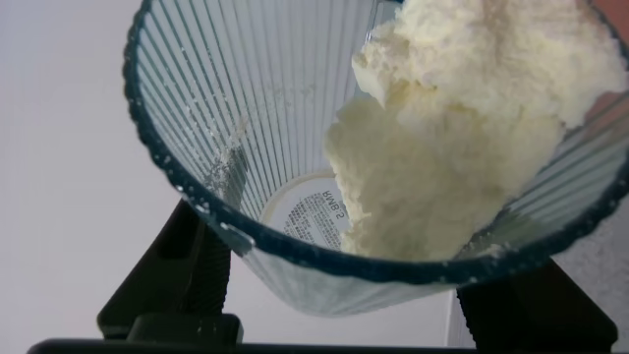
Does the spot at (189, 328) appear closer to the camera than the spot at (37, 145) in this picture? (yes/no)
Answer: Yes
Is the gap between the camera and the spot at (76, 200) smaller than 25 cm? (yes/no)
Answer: No
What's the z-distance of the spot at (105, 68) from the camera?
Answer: 44.8 cm
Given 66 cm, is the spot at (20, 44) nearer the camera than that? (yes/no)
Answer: Yes
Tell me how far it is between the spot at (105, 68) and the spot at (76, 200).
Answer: 21.4 cm
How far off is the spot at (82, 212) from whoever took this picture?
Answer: 50.6 cm
